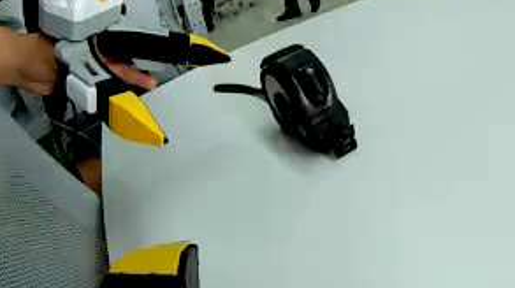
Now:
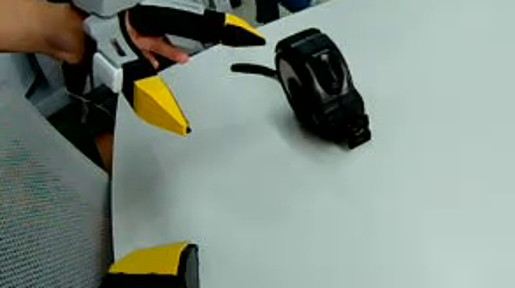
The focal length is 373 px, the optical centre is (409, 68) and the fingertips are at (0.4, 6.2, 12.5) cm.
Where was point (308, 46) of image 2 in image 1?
[293, 61]
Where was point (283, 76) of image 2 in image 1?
[269, 91]
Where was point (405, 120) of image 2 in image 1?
[389, 129]
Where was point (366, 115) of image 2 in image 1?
[351, 125]
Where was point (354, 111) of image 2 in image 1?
[339, 122]
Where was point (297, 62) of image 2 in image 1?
[284, 76]
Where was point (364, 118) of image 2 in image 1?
[349, 128]
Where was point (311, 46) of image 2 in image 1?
[296, 61]
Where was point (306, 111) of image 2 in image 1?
[293, 124]
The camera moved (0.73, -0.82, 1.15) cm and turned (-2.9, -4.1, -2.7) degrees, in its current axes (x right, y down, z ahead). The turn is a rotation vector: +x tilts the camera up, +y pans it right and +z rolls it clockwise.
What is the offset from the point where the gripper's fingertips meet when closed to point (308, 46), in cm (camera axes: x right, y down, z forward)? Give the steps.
Match in image 1: (293, 61)
Lens distortion: too large to triangulate
Estimated depth ≈ 29.9 cm
Right of the camera ≈ -8.3 cm
Down from the camera ≈ -1.8 cm
Offset = (right, down, depth) - fingertips = (-8.3, -1.8, 29.9) - (0.4, 6.2, 12.5) = (-8.7, -8.0, 17.4) cm
Between the fingers? no
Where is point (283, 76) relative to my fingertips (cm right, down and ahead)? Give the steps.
Match in image 1: (269, 91)
Lens distortion: too large to triangulate
Estimated depth ≈ 33.2 cm
Right of the camera ≈ -11.6 cm
Down from the camera ≈ 0.8 cm
Offset = (right, down, depth) - fingertips = (-11.6, 0.8, 33.2) - (0.4, 6.2, 12.5) = (-12.0, -5.4, 20.7) cm
Between the fingers? no
